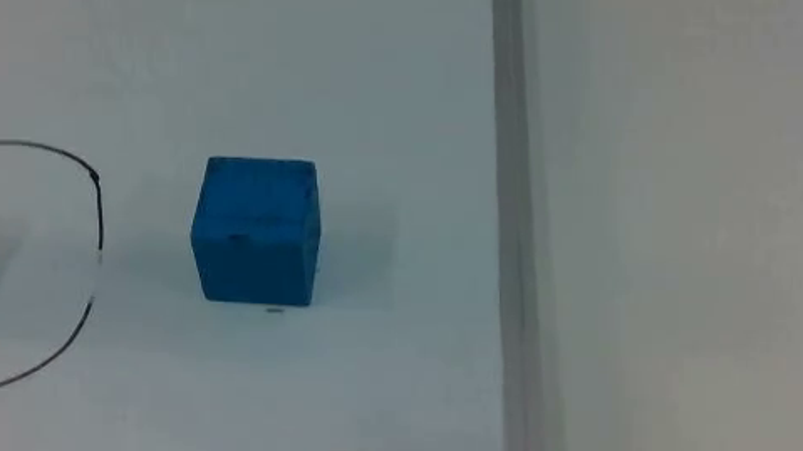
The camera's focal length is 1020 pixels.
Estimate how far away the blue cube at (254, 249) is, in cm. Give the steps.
True size ~ 6.5 cm
Opposite edges: (251, 302), (260, 160)
Apparent size = sqrt((260 - 251)**2 + (302 - 160)**2) = 142 px
Distance = focal length * true size / apparent size = 1020 * 6.5 / 142 = 46.7 cm
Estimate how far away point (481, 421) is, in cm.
42.7
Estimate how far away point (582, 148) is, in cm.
52.7
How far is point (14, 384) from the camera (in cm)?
45.4
